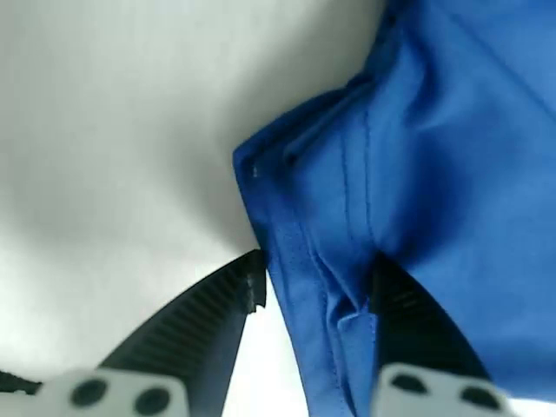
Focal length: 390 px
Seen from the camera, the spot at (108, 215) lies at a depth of 12.4 cm.
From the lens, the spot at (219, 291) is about 10.8 cm away.
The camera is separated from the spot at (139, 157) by 11.4 cm.
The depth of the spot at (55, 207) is 12.3 cm.
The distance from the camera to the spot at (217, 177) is 11.7 cm.
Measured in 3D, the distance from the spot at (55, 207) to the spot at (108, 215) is 1.6 cm.
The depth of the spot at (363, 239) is 12.1 cm.
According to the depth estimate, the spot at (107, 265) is 13.3 cm from the camera.
